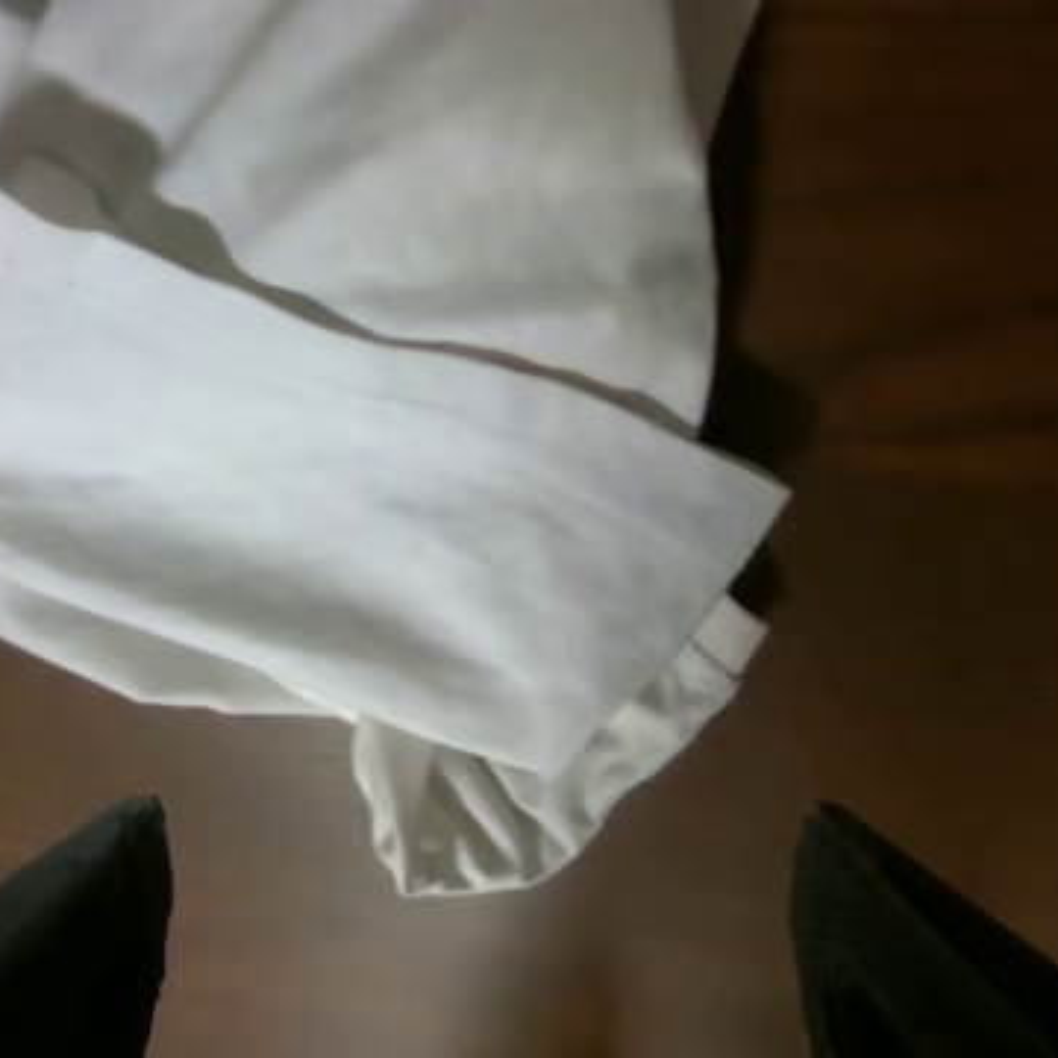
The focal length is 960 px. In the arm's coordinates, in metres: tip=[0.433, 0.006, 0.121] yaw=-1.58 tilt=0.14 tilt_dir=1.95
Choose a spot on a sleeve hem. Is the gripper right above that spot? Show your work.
Sleeve hem: pixel (456, 380)
Where the gripper would land: (558, 428)
Error right in the picture ≈ -0.021 m
Error up in the picture ≈ 0.010 m
Picture right, in the arm's axes = (cos(yaw), sin(yaw)) = (cos(-1.58), sin(-1.58)) = (-0.009, -1.000)
Picture up, in the arm's axes = (-sin(yaw), cos(yaw)) = (1.000, -0.009)
Move = error right × picture right + error up × picture up = -0.021 × (-0.009, -1.000) + 0.010 × (1.000, -0.009) = (0.010, 0.021) m
New position = tip + move = (0.433, 0.006) + (0.010, 0.021) = (0.443, 0.027) m
Length of the move = √(0.010² + 0.021²) = 0.023 m
Lined up (within 0.02 m)? 0.023 ≥ 0.02, so no
